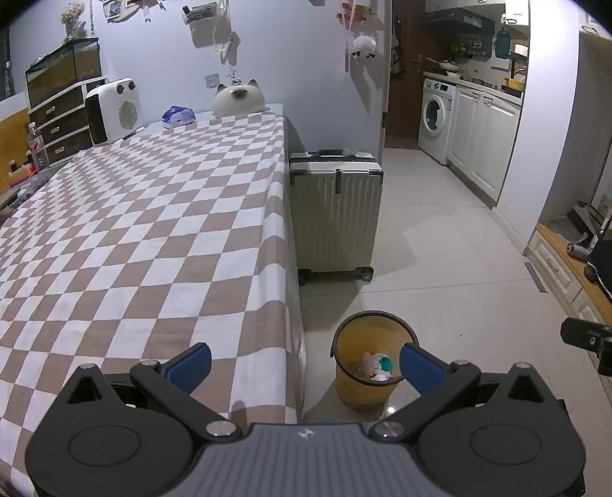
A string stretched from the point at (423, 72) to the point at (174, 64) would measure 267.2 centimetres.
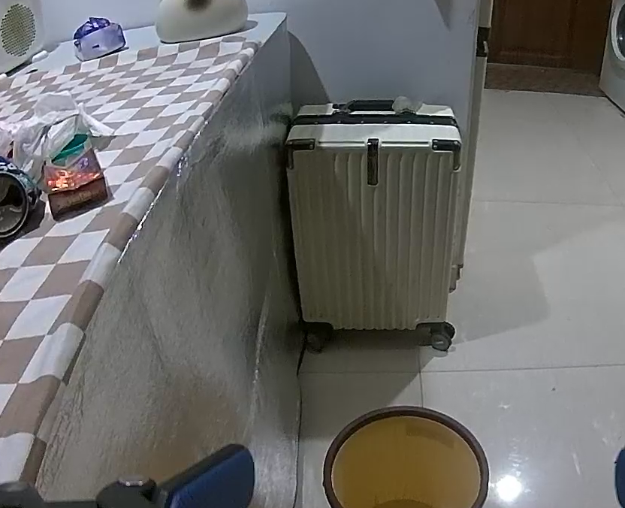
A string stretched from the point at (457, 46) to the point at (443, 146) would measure 26.1 centimetres.
